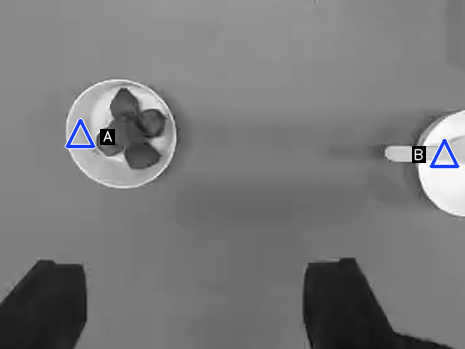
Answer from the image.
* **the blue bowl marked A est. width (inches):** 4.8
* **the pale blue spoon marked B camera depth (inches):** 21.7
